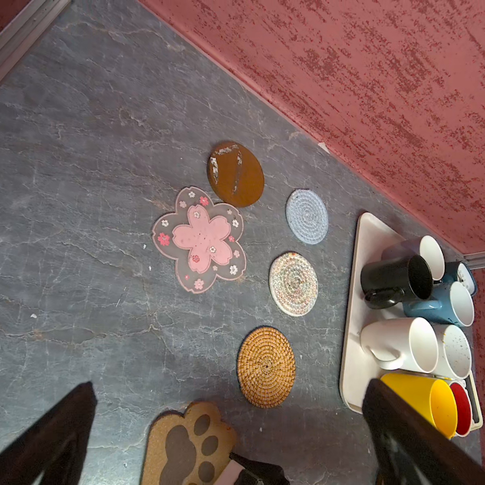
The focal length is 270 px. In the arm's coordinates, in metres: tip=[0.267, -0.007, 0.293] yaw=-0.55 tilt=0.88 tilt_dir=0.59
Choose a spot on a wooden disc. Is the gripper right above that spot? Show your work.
Wooden disc: at (236, 177)
Where the gripper would land: (119, 353)
Offset right in the picture ≈ 0.158 m
Offset up in the picture ≈ 0.260 m
Picture right, in the arm's axes = (cos(yaw), sin(yaw)) = (cos(-0.55), sin(-0.55)) = (0.853, -0.523)
Picture up, in the arm's axes = (-sin(yaw), cos(yaw)) = (0.523, 0.853)
Move = offset right * picture right + offset up * picture up = 0.158 * (0.853, -0.523) + 0.260 * (0.523, 0.853) = (0.271, 0.139) m
Target = tip + move = (0.267, -0.007) + (0.271, 0.139) = (0.538, 0.132) m
Length of the move = sqrt(0.271^2 + 0.139^2) = 0.305 m
Lined up (within 0.02 m)? 0.305 >= 0.02, so no
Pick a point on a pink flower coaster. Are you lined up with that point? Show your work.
Pink flower coaster: at (196, 235)
Where the gripper would land: (119, 353)
Offset right in the picture ≈ 0.092 m
Offset up in the picture ≈ 0.155 m
Picture right, in the arm's axes = (cos(yaw), sin(yaw)) = (cos(-0.55), sin(-0.55)) = (0.853, -0.523)
Picture up, in the arm's axes = (-sin(yaw), cos(yaw)) = (0.523, 0.853)
Move = offset right * picture right + offset up * picture up = 0.092 * (0.853, -0.523) + 0.155 * (0.523, 0.853) = (0.160, 0.084) m
Target = tip + move = (0.267, -0.007) + (0.160, 0.084) = (0.427, 0.077) m
Length of the move = sqrt(0.160^2 + 0.084^2) = 0.181 m
Lined up (within 0.02 m)? 0.181 >= 0.02, so no
